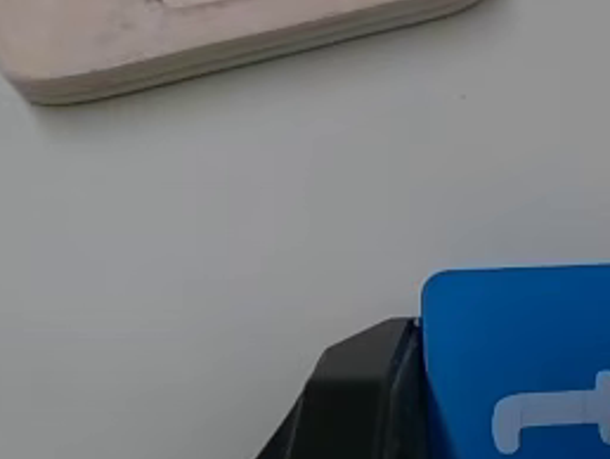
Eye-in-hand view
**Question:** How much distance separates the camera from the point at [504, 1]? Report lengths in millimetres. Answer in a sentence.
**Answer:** From the viewpoint of this photo, the point at [504, 1] is 115 mm away.

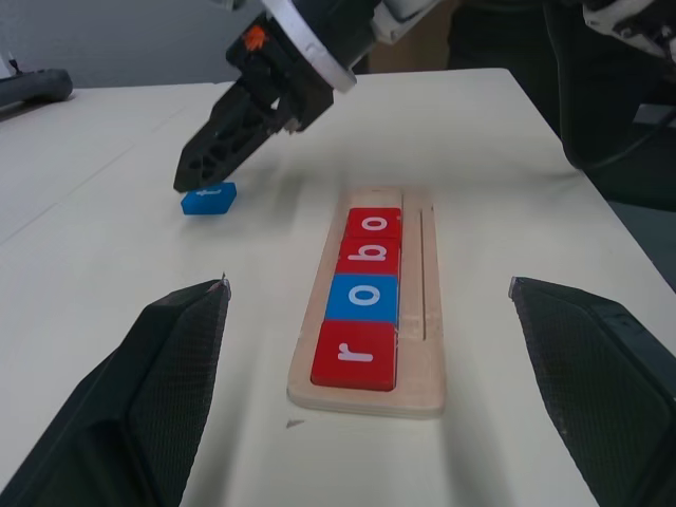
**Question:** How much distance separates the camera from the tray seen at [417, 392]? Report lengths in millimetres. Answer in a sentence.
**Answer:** From the viewpoint of this photo, the tray seen at [417, 392] is 166 mm away.

